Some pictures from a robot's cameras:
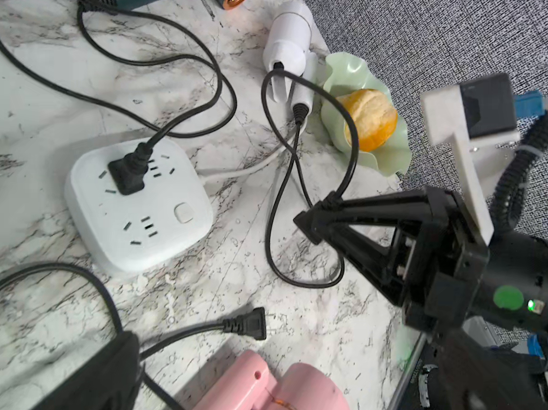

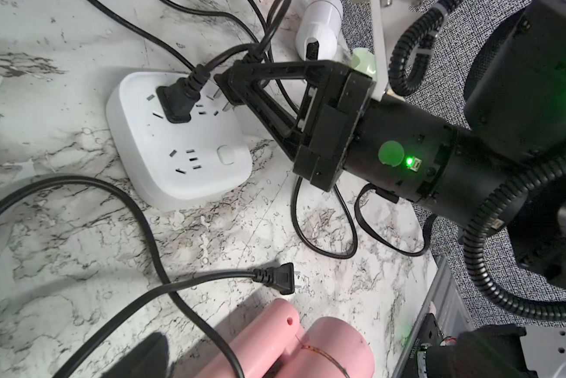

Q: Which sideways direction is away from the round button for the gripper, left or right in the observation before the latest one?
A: right
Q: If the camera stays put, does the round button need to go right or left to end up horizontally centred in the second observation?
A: left
